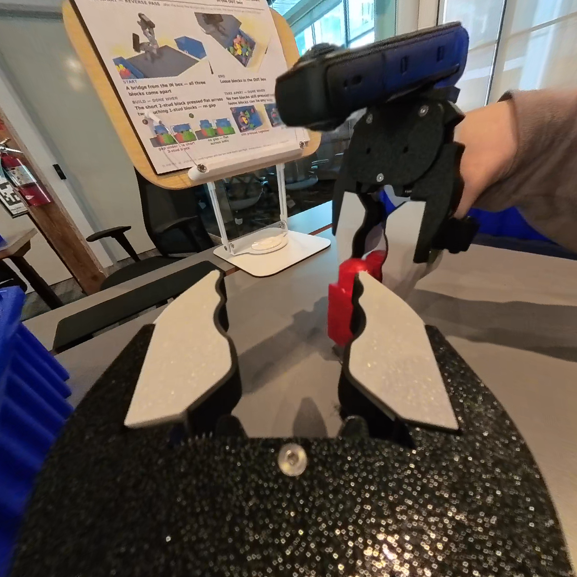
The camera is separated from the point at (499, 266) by 30 centimeters.
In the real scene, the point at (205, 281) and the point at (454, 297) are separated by 27 centimeters, point to point.
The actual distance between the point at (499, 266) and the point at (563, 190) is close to 15 centimeters.
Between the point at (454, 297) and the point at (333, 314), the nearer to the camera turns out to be the point at (333, 314).
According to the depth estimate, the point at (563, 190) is 17 centimeters from the camera.
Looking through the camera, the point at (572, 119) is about 15 centimeters away.
